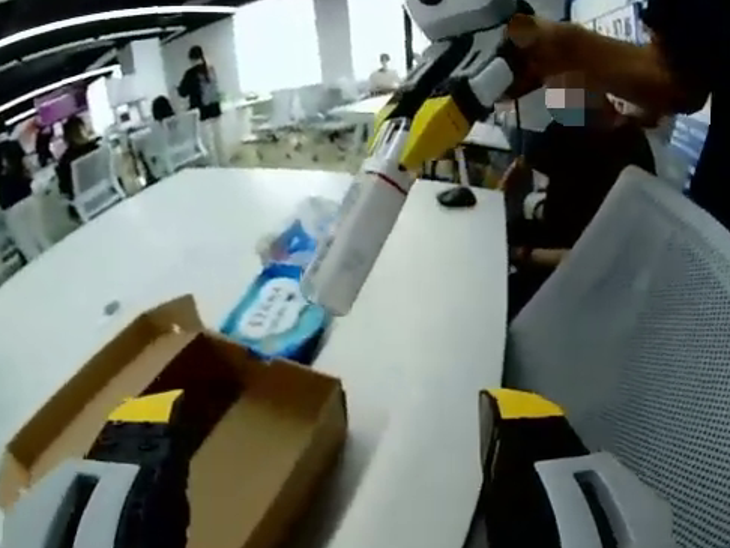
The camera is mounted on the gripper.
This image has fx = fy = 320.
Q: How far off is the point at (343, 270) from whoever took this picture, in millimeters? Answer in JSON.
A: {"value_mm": 174}
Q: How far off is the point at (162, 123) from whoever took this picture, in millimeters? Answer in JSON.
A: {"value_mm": 2319}
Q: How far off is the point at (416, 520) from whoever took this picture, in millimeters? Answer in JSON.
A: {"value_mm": 215}
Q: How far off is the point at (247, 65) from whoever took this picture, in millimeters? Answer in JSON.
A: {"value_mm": 4524}
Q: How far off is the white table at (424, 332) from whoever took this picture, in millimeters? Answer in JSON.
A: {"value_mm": 400}
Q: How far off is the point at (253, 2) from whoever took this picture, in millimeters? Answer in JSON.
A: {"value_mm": 3795}
